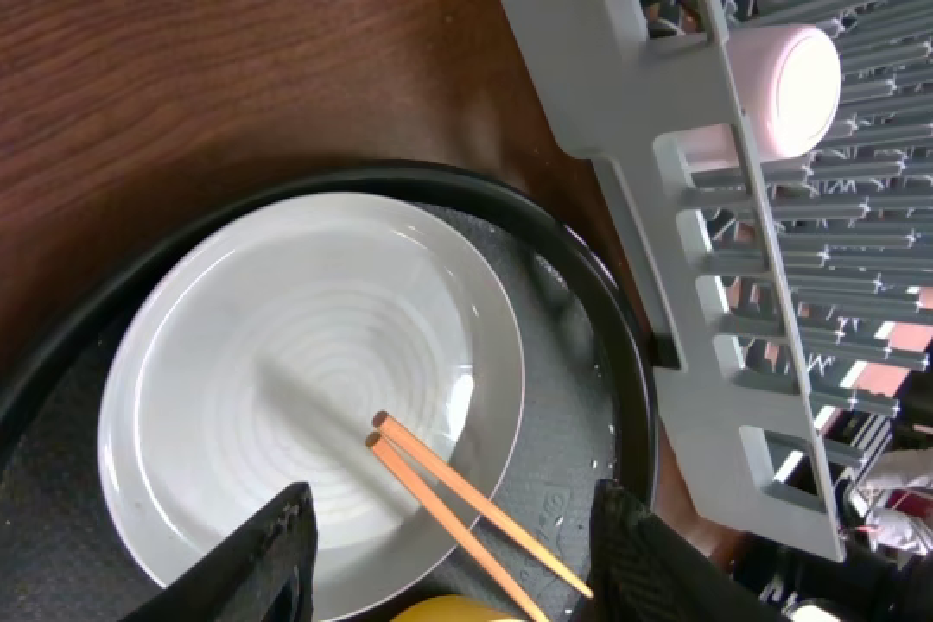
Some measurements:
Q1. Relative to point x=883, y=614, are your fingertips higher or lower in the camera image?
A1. higher

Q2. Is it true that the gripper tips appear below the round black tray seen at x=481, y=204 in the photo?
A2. yes

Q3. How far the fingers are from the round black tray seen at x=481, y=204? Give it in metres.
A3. 0.200 m

